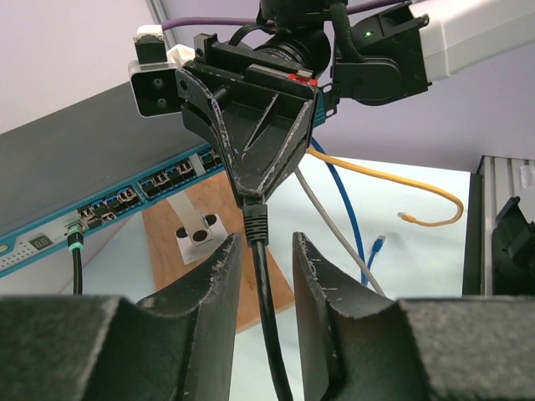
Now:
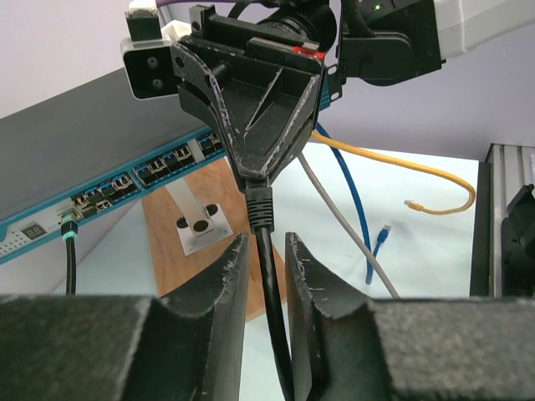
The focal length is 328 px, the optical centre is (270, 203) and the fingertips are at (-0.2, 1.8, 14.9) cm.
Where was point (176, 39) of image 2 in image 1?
[181, 63]
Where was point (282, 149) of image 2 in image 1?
[277, 168]
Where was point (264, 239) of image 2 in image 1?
[259, 252]
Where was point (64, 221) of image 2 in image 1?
[71, 232]
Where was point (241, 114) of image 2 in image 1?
[240, 135]
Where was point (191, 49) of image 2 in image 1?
[195, 74]
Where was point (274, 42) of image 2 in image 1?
[271, 69]
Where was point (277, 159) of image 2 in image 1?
[273, 178]
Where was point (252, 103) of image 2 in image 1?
[251, 124]
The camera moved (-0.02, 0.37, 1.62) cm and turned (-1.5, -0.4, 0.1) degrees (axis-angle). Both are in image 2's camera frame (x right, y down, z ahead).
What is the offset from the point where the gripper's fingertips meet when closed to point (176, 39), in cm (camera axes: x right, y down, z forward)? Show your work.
Match in image 1: (181, 63)
Lens distortion: small
Without the rotation = (181, 63) rotated by (1.5, 0.4, -0.1) degrees = (182, 53)
Parallax in y = 53 - 39 = 14 px
Pixels from centre = 53 - 203 = -150 px
Depth = (focal length × move down - pixels from centre × move ahead) / parallax = (328 × 0.37 - (-150) × 1.62) / 14 = (121.36 - (-243)) / 14 = 364.36 / 14 = 26.0 cm
Right of the camera = (x - centre x) × depth / focal length = (176 - 270) × 26.0 / 328 = -7.5 cm
Down from the camera = (y - centre y) × depth / focal length = (39 - 203) × 26.0 / 328 = -13.0 cm
Offset = (right, down, depth) - fingertips = (-7.5, -13.0, 26.0) - (-0.2, 1.8, 14.9) = (-7.3, -14.8, 11.1) cm
Between the fingers? no
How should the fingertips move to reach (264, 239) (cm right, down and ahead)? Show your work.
Match in image 1: (259, 252)
Lens distortion: small
Without the rotation = (259, 252) rotated by (1.5, 0.4, -0.1) degrees = (261, 243)
Parallax in y = 243 - 239 = 4 px, too small to triangulate
Depth by eye ≈ 14.4 cm
Right of the camera = (x - centre x) × depth / focal length = (264 - 270) × 14.4 / 328 = -0.3 cm
Down from the camera = (y - centre y) × depth / focal length = (239 - 203) × 14.4 / 328 = 1.6 cm
Offset = (right, down, depth) - fingertips = (-0.3, 1.6, 14.4) - (-0.2, 1.8, 14.9) = (-0.1, -0.2, -0.5) cm
Between the fingers? yes
